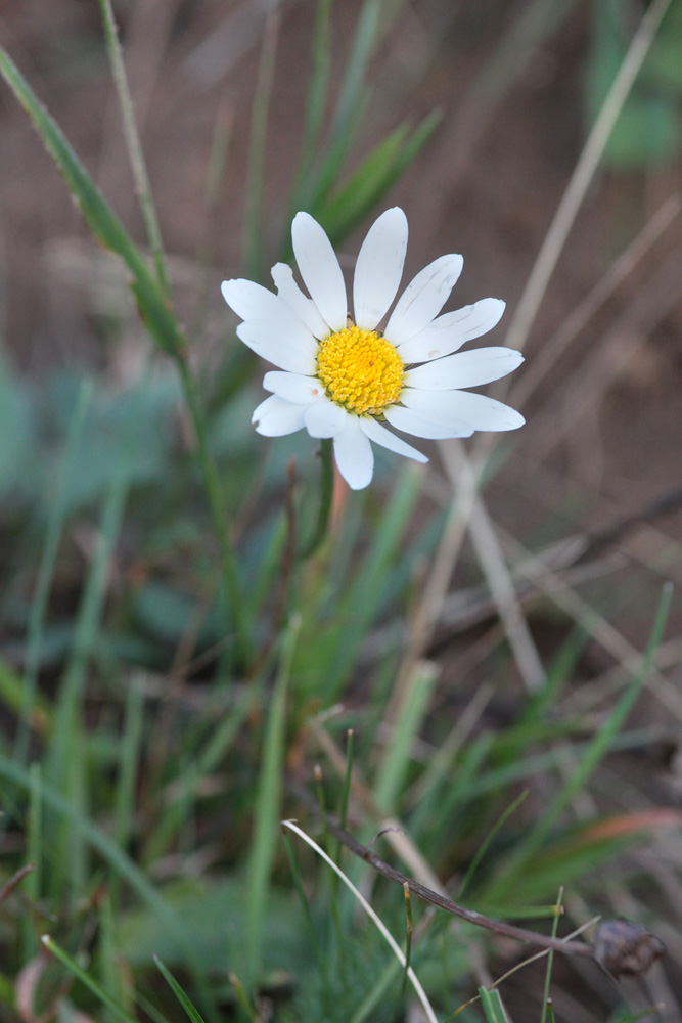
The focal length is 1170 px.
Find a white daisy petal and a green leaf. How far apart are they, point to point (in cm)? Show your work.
White daisy petal: at (379, 268), depth: about 16.1 cm
Green leaf: at (373, 178), depth: about 19.0 cm
Offset in the image plane: about 2.1 cm
Depth offset = 19.0 - 16.1 = 2.9 cm
Total distance = sqrt(offset in the image plane^2 + depth offset^2) = sqrt(2.1^2 + 2.9^2) = 3.6 cm
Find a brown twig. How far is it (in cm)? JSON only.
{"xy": [607, 936], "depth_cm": 14.9}
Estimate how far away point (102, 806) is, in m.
0.227
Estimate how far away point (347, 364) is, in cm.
16.0
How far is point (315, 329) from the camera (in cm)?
16.3
